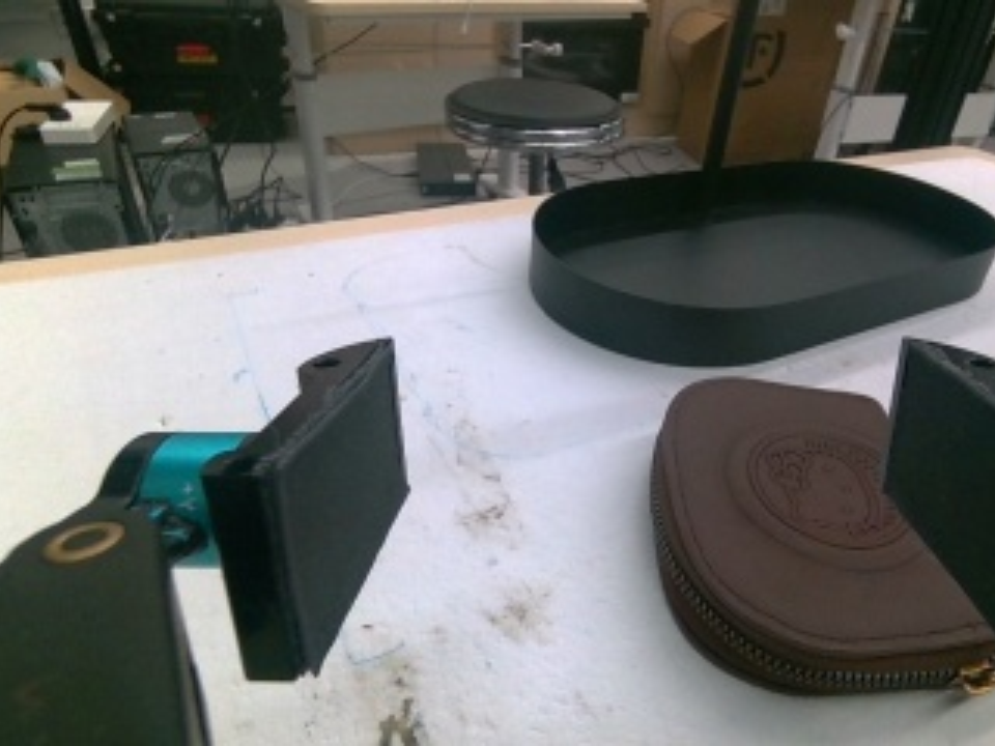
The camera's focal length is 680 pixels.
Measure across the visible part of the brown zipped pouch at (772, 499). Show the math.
Actual span: about 10.5 cm
Endpoints: (715, 380), (864, 688)
Span in pixels = sqrt((864 - 715)^2 + (688 - 380)^2) = 342 px
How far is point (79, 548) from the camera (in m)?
0.061
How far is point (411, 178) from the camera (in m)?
2.267
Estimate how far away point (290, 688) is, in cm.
16.5
